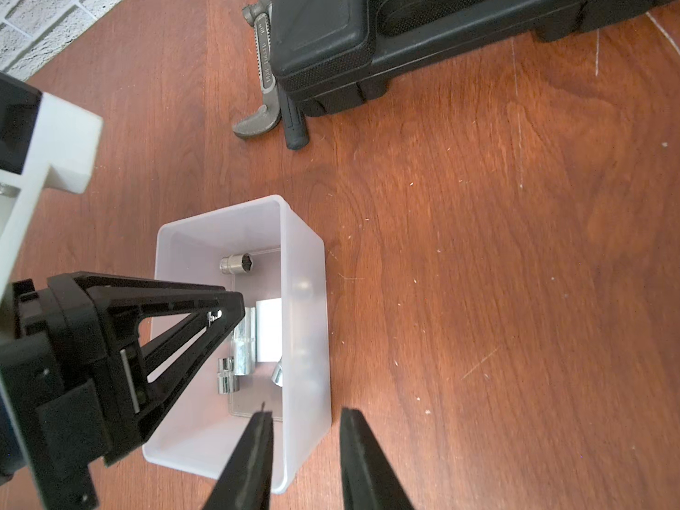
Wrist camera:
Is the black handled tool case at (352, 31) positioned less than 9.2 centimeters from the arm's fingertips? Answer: No.
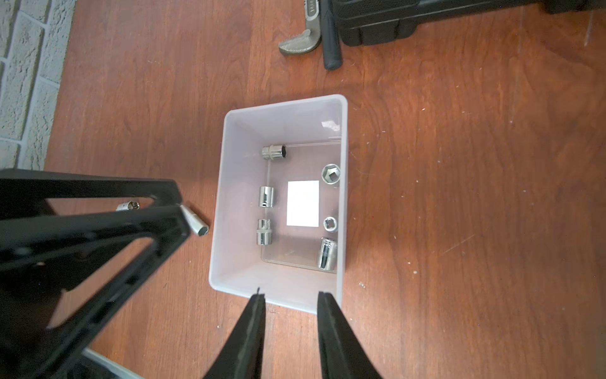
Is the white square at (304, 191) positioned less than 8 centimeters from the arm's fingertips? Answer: No.
